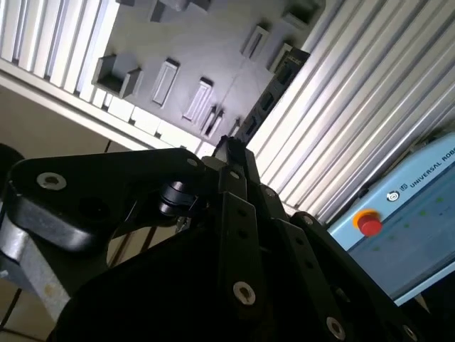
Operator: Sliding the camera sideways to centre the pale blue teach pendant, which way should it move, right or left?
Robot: right
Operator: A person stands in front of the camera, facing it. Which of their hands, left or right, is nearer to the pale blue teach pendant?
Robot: left
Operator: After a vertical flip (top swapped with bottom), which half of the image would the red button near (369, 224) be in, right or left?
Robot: right
